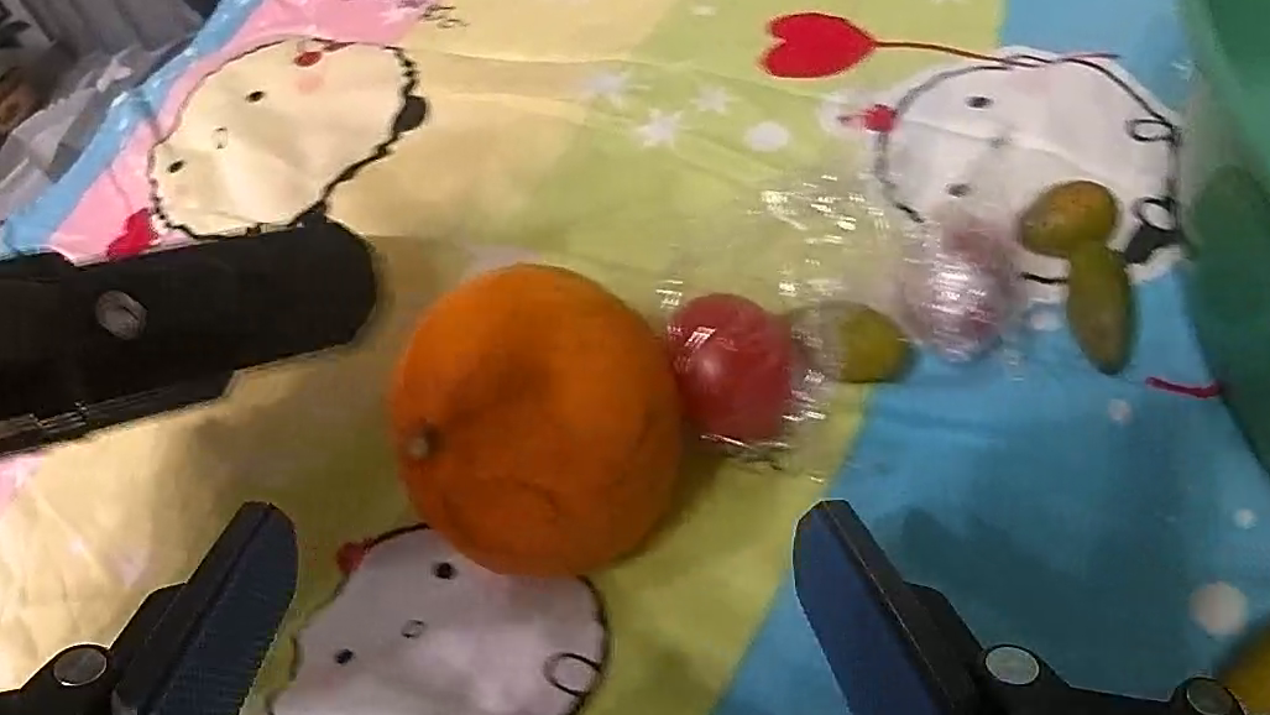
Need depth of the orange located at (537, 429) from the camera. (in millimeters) 134 mm.
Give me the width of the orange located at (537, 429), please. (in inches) 2.2 in.
